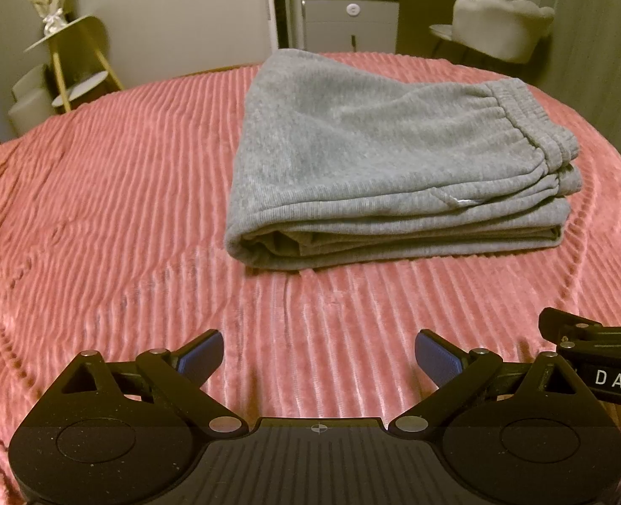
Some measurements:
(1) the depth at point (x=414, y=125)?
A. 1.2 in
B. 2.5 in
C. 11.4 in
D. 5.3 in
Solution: C.
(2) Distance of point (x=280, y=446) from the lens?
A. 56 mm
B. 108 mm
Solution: A.
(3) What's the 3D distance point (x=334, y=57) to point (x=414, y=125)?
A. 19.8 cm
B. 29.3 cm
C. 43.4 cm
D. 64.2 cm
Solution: B.
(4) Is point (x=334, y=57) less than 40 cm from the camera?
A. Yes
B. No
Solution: B.
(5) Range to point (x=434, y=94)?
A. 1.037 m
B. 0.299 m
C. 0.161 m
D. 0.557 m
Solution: B.
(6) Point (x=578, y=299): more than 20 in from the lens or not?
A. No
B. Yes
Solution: A.
